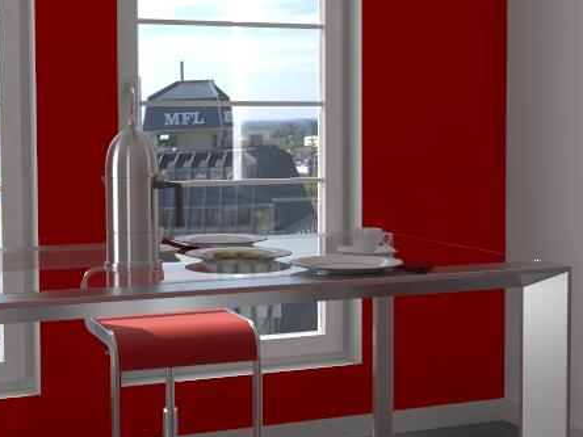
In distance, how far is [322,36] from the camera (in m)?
4.69

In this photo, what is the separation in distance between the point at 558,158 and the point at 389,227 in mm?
726

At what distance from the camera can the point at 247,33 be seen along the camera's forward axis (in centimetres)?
456

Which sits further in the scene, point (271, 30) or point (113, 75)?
point (271, 30)

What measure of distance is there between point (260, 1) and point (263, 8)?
28 millimetres

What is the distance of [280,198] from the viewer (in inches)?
184

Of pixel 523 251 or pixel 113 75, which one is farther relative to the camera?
pixel 523 251

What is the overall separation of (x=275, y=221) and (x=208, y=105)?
0.54m

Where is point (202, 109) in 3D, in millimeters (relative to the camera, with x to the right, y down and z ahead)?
(-344, -424, 4506)

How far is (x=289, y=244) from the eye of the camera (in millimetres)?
2649

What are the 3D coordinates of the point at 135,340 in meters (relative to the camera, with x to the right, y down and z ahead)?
(-0.40, 0.31, 3.00)

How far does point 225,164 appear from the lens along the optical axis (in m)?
4.56

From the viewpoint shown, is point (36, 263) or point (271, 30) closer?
point (36, 263)

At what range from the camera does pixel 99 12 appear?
165 inches

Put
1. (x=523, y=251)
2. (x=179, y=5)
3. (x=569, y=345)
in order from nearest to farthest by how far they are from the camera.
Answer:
(x=569, y=345) → (x=179, y=5) → (x=523, y=251)

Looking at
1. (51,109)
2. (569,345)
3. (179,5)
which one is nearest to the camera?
(569,345)

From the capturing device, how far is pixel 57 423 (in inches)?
167

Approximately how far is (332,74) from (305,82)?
121 mm

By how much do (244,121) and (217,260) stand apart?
2339 mm

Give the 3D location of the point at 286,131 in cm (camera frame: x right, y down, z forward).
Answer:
(-2, -35, 466)

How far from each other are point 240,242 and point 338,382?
83.4 inches

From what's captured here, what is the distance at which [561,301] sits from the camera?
2.27m

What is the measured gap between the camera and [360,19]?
4.63m
